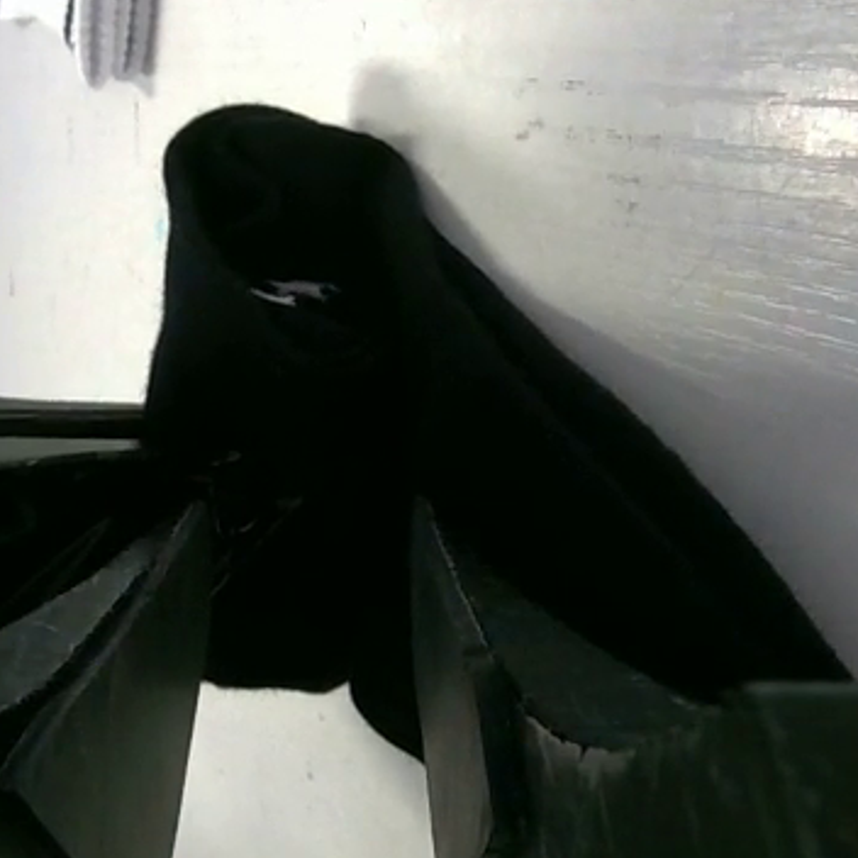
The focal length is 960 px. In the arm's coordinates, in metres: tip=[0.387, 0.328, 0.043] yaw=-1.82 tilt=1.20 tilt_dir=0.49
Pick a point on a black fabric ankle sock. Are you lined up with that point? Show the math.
Black fabric ankle sock: at (342, 374)
Spot straight below the gripper: (309, 525)
Gap right in the image ≈ 0.005 m
Gap up in the image ≈ 0.024 m
Image right, in the arm's axes = (cos(yaw), sin(yaw)) = (cos(-1.82), sin(-1.82)) = (-0.247, -0.969)
Image up, in the arm's axes = (-sin(yaw), cos(yaw)) = (0.969, -0.247)
Move = gap right · image right + gap up · image up = 0.005 · (-0.247, -0.969) + 0.024 · (0.969, -0.247) = (0.022, -0.011) m
New position = tip + move = (0.387, 0.328) + (0.022, -0.011) = (0.409, 0.317) m
Length of the move = √(0.022² + (-0.011)²) = 0.025 m
Lined up (within 0.02 m)? 0.025 ≥ 0.02, so no
